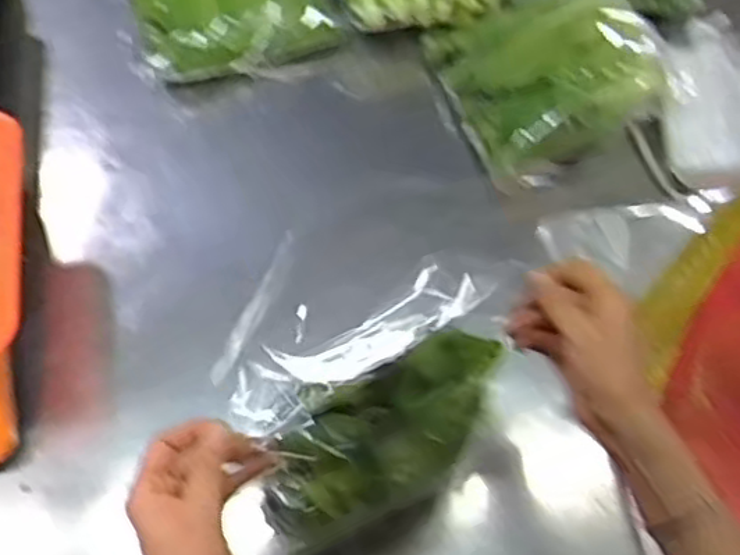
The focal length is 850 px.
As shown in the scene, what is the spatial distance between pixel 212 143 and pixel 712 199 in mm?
462

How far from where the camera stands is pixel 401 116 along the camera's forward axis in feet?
2.759

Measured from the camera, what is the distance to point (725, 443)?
0.656 meters

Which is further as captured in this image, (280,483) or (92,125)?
(92,125)

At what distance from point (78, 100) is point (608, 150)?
517 millimetres

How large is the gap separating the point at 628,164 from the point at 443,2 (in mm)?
227

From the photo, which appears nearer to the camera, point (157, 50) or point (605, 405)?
point (605, 405)

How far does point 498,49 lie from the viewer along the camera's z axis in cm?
77.9

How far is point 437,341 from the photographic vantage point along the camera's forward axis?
1.774 feet

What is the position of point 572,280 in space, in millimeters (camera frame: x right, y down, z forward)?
(130, 2, 549)

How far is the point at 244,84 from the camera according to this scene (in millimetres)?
844

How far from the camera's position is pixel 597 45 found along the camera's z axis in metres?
0.723

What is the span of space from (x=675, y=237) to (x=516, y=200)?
13.6 cm

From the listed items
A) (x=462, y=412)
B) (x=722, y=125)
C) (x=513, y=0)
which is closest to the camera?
(x=462, y=412)

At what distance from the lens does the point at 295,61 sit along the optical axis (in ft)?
2.860

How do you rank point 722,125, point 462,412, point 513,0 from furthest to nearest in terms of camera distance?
point 513,0
point 722,125
point 462,412

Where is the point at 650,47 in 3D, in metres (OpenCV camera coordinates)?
(0.234, -0.191, 0.715)

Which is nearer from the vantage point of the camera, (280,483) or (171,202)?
(280,483)

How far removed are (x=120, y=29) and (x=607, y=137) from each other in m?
0.481

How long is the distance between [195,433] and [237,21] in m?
0.454

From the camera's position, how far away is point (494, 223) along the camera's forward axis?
0.772m

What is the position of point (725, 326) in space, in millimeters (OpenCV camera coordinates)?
(286, 39, 688)

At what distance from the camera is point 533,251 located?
760 millimetres
